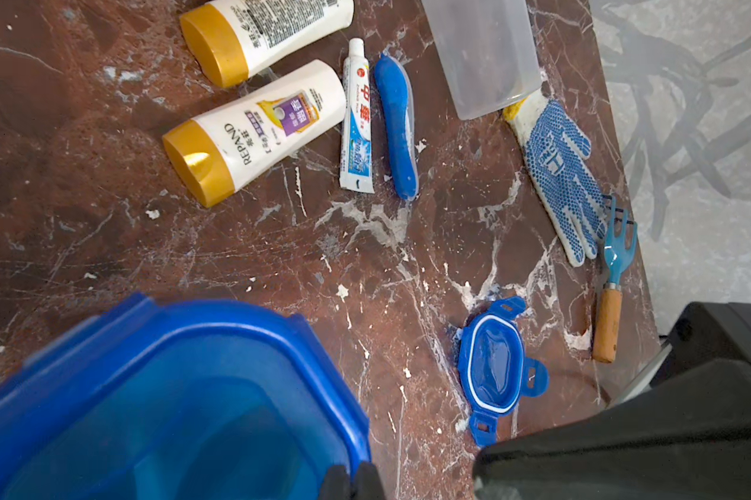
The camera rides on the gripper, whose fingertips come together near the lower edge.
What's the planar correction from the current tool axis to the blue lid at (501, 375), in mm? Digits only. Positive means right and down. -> [+140, +167]
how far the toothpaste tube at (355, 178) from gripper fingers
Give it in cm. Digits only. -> 22.2
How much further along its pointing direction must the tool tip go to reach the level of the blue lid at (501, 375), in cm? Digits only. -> 22.0
